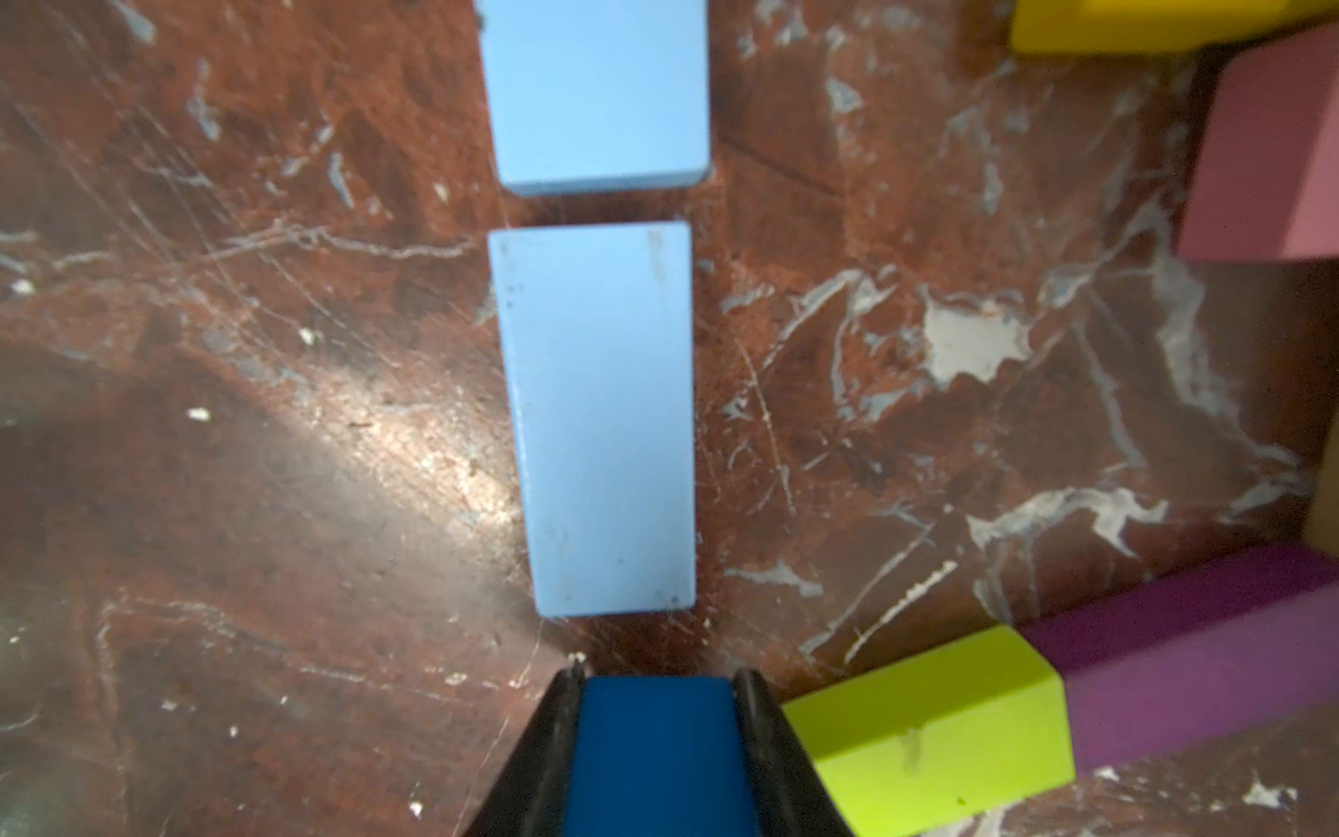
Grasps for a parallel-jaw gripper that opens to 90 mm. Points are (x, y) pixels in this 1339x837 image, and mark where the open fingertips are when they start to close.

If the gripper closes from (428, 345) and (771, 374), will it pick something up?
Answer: Yes

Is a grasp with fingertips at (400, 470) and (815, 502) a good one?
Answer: Yes

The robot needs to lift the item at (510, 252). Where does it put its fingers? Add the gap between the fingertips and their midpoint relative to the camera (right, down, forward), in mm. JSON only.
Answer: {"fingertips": [[466, 423], [744, 414]], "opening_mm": 50, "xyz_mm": [-9, 0, 85]}

